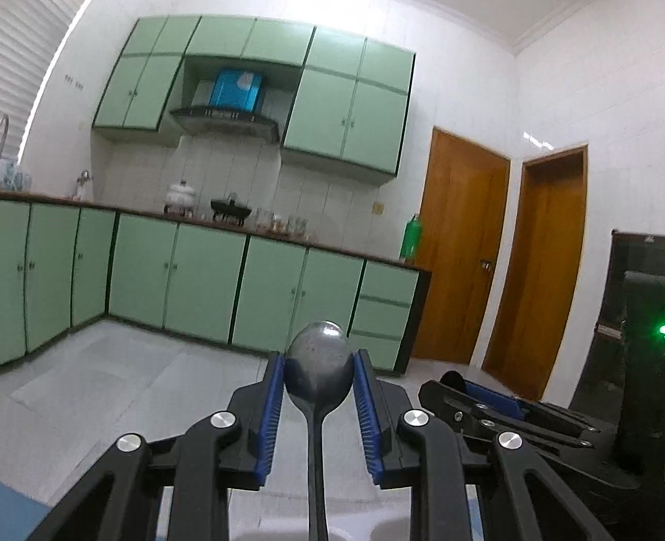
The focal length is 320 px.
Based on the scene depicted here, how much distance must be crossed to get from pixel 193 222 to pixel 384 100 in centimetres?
148.6

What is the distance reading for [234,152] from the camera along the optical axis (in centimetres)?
222.6

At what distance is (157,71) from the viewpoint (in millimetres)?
1683

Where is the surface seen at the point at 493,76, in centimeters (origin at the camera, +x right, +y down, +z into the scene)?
(163.3, -192.5, 240.6)

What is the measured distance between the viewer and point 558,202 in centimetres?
204.8

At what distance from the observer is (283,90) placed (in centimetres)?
219.9

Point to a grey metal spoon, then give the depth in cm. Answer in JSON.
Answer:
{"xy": [318, 376], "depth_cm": 11.4}

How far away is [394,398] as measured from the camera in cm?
9.6

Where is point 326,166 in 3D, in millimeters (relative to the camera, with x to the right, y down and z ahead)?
(-38, -723, 2116)

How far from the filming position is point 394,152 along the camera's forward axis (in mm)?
1955

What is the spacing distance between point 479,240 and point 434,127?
1.05m

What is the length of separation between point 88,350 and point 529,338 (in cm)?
304.5

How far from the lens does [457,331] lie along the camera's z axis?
2614mm

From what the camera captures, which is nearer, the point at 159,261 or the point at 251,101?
the point at 159,261

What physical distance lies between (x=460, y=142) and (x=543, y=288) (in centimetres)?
140.7

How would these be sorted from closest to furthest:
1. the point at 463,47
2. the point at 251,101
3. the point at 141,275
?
the point at 141,275 → the point at 251,101 → the point at 463,47

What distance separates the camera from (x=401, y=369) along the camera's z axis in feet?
6.63

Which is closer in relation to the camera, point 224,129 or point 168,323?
point 168,323
